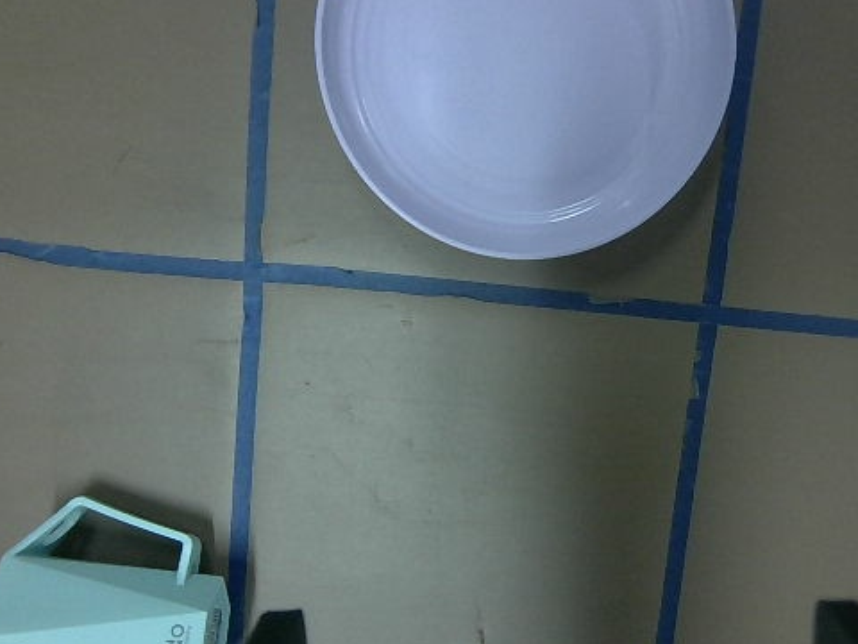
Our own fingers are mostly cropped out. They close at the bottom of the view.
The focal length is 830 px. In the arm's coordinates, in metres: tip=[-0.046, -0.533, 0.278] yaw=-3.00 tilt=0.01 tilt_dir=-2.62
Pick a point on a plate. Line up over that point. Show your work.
Plate: at (528, 50)
Spot straight below the gripper: (513, 375)
Error right in the image ≈ 0.010 m
Error up in the image ≈ 0.166 m
Image right, in the arm's axes = (cos(yaw), sin(yaw)) = (cos(-3.00), sin(-3.00)) = (-0.990, -0.141)
Image up, in the arm's axes = (-sin(yaw), cos(yaw)) = (0.141, -0.990)
Move = error right * image right + error up * image up = 0.010 * (-0.990, -0.141) + 0.166 * (0.141, -0.990) = (0.014, -0.166) m
Target = tip + move = (-0.046, -0.533) + (0.014, -0.166) = (-0.032, -0.699) m
Distance to move = sqrt(0.014^2 + (-0.166)^2) = 0.167 m
Already lined up (within 0.02 m)? 0.167 >= 0.02, so no
